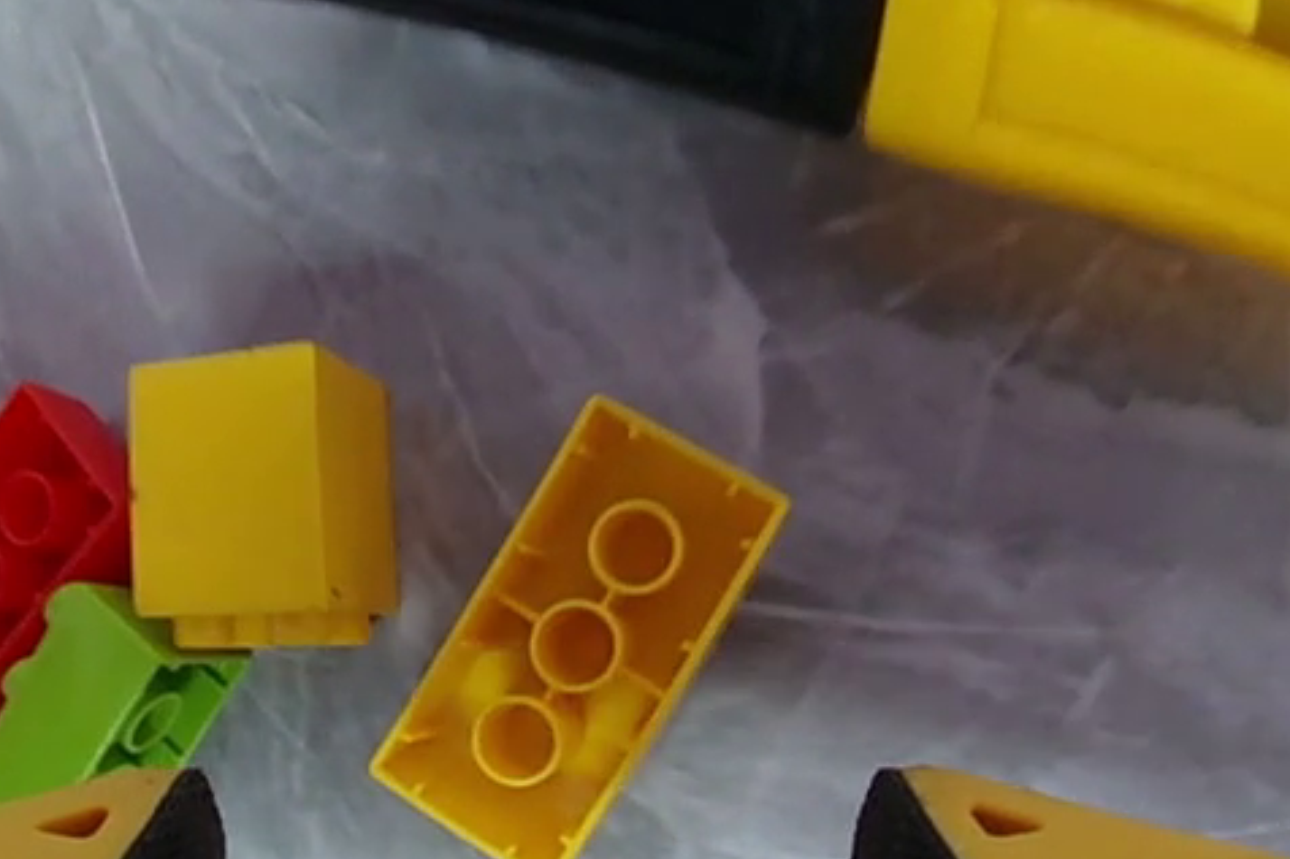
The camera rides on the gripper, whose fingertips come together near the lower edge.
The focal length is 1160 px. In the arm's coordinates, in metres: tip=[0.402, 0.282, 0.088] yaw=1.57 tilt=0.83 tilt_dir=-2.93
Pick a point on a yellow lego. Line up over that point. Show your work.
Yellow lego: pixel (578, 646)
Going straight down, the gripper lands at: (647, 763)
Offset right in the picture ≈ -0.010 m
Offset up in the picture ≈ 0.017 m
Picture right, in the arm's axes = (cos(yaw), sin(yaw)) = (cos(1.57), sin(1.57)) = (0.001, 1.000)
Picture up, in the arm's axes = (-sin(yaw), cos(yaw)) = (-1.000, 0.001)
Move = offset right · picture right + offset up · picture up = -0.010 · (0.001, 1.000) + 0.017 · (-1.000, 0.001) = (-0.017, -0.010) m
Goal = tip + move = (0.402, 0.282) + (-0.017, -0.010) = (0.385, 0.272) m
Distance to move = √((-0.017)² + (-0.010)²) = 0.01972 m
Lined up before the move (within 0.02 m)? 0.01972 < 0.02, so yes
